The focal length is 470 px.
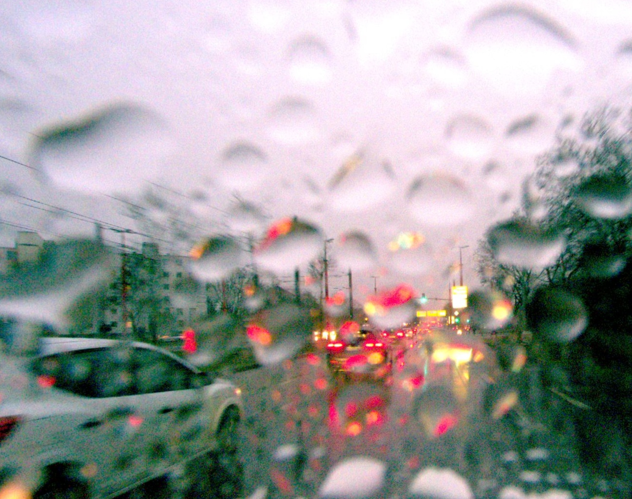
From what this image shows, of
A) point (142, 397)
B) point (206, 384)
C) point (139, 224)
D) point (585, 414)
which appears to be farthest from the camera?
point (139, 224)

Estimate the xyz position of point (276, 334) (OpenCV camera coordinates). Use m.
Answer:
(-2.21, 5.11, 29.54)

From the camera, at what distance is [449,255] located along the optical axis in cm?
6297

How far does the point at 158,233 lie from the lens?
15.8 metres

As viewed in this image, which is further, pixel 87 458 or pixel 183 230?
pixel 183 230

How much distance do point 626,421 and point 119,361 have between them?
6.92 m

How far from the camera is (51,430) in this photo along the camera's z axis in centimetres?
346

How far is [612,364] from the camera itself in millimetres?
13797

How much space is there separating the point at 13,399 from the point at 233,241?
20359 millimetres

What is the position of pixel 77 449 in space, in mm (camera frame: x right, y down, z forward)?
(-1600, 1389, 3598)

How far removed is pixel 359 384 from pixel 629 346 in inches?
447

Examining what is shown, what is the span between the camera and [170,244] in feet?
52.0

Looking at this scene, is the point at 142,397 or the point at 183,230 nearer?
the point at 142,397

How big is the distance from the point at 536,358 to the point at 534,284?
2510cm

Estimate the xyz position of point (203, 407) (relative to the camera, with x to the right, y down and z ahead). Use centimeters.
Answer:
(-114, 164, 519)

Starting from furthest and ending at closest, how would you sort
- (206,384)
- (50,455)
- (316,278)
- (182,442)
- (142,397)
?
(316,278), (206,384), (182,442), (142,397), (50,455)

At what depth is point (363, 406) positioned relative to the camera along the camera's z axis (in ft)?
43.5

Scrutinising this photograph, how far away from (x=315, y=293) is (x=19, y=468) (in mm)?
26802

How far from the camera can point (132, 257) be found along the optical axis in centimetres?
1577

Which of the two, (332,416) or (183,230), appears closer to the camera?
(332,416)

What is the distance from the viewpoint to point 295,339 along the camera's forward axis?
2954 cm

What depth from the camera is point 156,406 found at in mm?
4525

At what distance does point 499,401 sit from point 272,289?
4235cm
